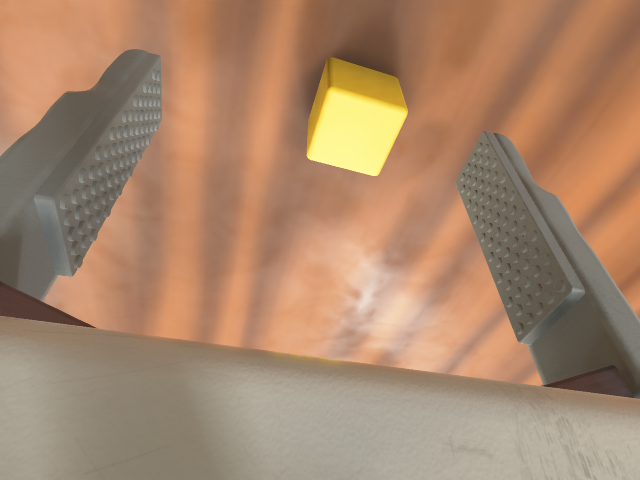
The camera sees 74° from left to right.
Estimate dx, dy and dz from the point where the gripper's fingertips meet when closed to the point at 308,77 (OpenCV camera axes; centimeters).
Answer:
(-0.6, -2.3, 1.7)

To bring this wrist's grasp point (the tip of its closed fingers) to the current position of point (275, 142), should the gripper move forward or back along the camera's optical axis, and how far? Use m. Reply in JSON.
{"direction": "forward", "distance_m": 0.036}

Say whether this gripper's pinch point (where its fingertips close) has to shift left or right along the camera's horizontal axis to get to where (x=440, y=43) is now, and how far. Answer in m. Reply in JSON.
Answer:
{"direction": "right", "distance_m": 0.041}

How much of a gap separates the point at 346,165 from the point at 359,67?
0.117 ft

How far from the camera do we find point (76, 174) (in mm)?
82

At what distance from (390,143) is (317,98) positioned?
0.03 m

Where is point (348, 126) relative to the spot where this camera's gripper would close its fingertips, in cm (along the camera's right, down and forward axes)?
(0.8, 0.0, 0.0)

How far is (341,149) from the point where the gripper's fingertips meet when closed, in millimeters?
11

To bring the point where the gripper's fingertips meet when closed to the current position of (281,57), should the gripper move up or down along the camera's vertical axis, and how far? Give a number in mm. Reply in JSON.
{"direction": "up", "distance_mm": 28}

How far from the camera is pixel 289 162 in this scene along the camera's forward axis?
7.22 inches

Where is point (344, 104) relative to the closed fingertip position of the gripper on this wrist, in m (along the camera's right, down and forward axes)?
(0.006, -0.005, -0.006)

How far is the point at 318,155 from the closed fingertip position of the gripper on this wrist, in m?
0.01

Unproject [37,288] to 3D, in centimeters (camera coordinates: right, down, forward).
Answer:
(-5.5, 0.9, 8.2)

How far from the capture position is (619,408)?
2.20 inches

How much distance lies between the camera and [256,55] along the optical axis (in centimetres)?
15.2

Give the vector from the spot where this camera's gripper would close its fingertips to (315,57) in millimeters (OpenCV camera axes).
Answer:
(-3, -28, 12)

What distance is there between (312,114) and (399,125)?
3.5cm

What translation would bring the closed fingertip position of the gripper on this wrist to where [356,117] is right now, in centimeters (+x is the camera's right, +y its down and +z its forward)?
(1.1, -0.2, -0.3)

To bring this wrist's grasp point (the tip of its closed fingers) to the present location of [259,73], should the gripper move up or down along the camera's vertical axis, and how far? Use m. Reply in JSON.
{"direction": "up", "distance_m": 0.024}

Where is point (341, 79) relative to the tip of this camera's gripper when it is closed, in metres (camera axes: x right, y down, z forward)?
(0.006, -0.015, -0.002)
